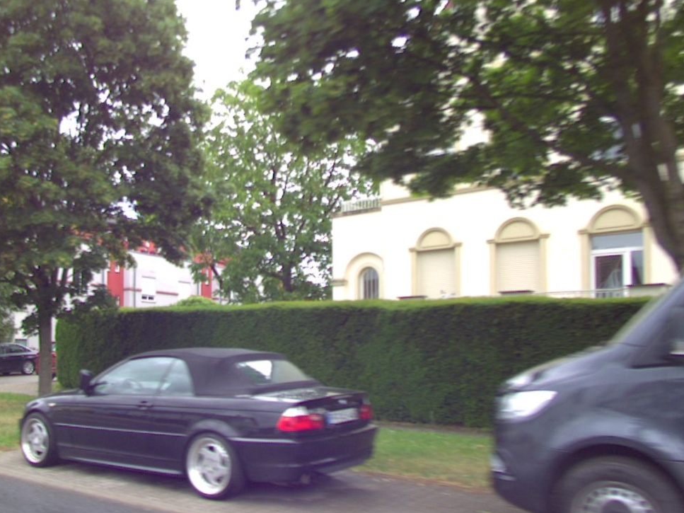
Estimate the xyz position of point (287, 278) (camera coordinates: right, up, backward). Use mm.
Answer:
(-2462, -943, -31900)

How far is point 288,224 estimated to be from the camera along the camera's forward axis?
110 feet

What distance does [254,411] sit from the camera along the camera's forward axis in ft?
20.1

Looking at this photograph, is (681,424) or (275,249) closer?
(681,424)

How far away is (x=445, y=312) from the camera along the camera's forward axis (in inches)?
536

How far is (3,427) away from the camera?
10.2 meters

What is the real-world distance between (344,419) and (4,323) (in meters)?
33.0

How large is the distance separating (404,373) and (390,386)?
0.36 m

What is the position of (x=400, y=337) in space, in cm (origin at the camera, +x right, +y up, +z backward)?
(111, -152, -1394)

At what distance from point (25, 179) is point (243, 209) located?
1619cm

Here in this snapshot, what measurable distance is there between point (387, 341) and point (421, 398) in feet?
4.18

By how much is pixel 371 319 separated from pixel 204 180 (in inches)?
177

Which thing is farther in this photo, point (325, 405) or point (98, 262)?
point (98, 262)

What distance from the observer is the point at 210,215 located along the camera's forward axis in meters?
16.0

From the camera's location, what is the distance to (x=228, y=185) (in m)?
15.7

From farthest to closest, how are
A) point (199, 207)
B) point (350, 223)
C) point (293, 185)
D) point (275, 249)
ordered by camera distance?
point (293, 185) → point (275, 249) → point (350, 223) → point (199, 207)

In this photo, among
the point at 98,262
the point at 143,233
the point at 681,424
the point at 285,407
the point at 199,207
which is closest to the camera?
the point at 681,424

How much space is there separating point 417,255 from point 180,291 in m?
30.6

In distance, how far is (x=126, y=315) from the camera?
1856 centimetres

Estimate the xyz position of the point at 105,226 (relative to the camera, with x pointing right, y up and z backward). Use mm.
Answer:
(-5515, 710, -15966)

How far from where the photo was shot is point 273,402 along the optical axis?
6.10m

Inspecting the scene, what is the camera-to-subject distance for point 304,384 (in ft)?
22.6

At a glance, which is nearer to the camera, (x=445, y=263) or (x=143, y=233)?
(x=143, y=233)
